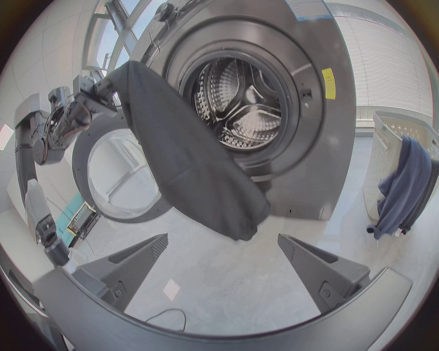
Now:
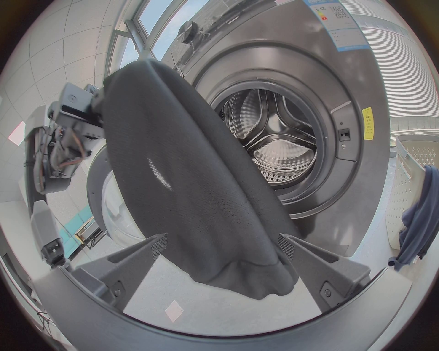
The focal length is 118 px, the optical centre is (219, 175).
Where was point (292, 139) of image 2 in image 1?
[268, 109]
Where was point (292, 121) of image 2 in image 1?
[268, 92]
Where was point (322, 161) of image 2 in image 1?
[286, 121]
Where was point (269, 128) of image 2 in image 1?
[246, 100]
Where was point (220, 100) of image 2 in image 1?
[192, 70]
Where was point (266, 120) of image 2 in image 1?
[243, 92]
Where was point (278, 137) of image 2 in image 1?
[254, 108]
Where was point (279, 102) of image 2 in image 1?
[256, 75]
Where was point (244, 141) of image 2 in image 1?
[223, 113]
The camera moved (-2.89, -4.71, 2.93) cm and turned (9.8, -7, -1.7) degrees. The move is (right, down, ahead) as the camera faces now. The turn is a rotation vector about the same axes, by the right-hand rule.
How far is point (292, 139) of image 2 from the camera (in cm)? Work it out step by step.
Match in image 1: (268, 109)
Lens distortion: too large to triangulate
Estimated depth ≈ 45.3 cm
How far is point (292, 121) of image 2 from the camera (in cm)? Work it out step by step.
Match in image 1: (268, 92)
Lens distortion: too large to triangulate
Estimated depth ≈ 40.7 cm
